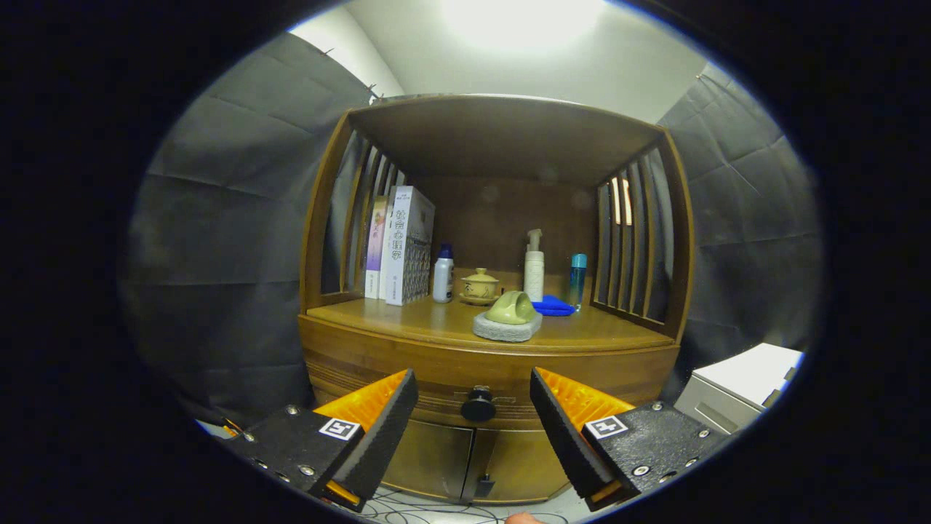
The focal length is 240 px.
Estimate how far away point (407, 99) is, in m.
0.268
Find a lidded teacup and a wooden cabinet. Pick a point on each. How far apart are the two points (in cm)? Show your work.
Lidded teacup: pixel (480, 284), depth ≈ 47.5 cm
Wooden cabinet: pixel (484, 364), depth ≈ 23.9 cm
Gap across the image ≈ 8.4 cm
Depth gap = 47.5 - 23.9 = 23.6 cm
Straight-line distance = √(gap across the image² + depth gap²) = √(8.4² + 23.6²) = 25.1 cm
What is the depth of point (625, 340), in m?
0.253
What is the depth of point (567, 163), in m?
0.447
